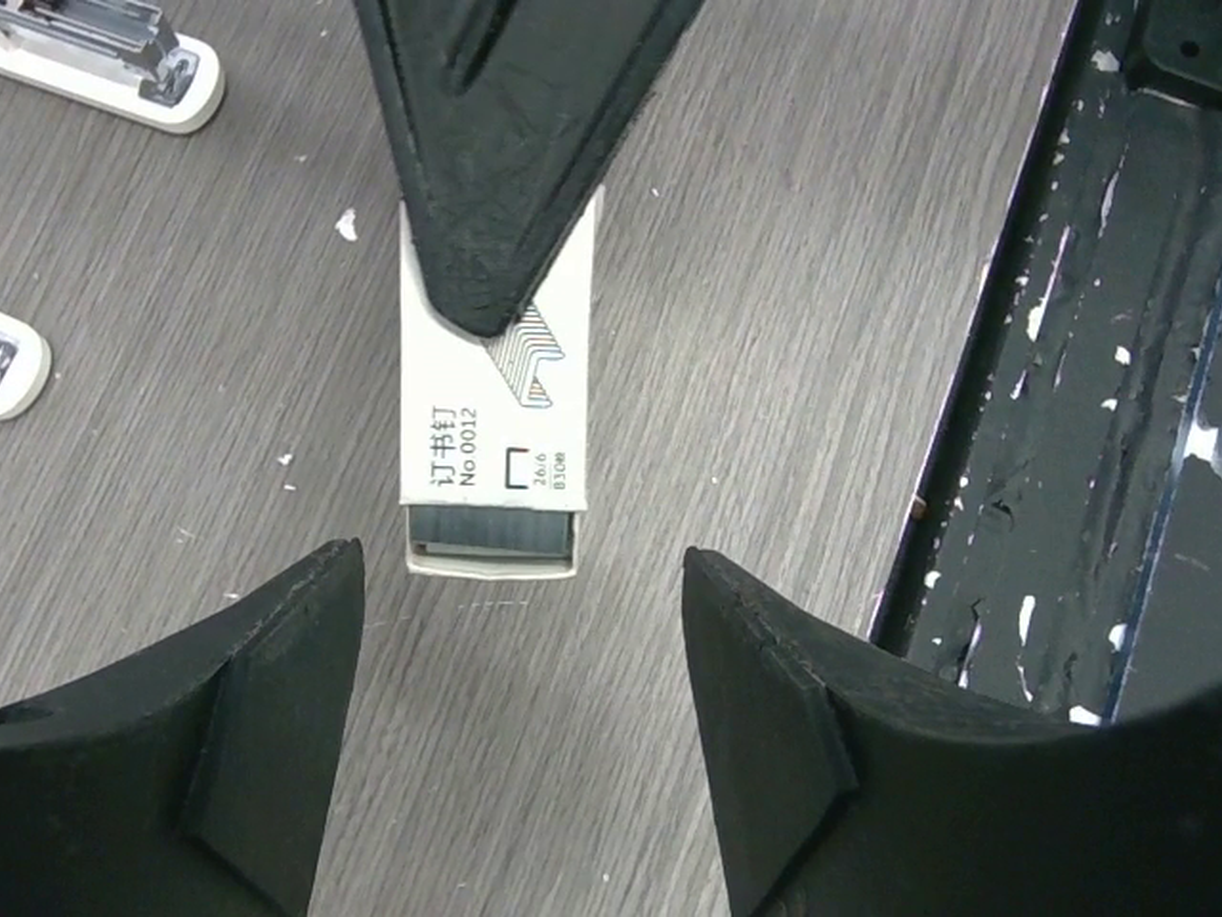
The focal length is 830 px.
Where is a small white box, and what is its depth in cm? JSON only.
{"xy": [491, 392], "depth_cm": 13.4}
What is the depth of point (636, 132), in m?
0.26
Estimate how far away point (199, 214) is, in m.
0.25
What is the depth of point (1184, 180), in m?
0.27
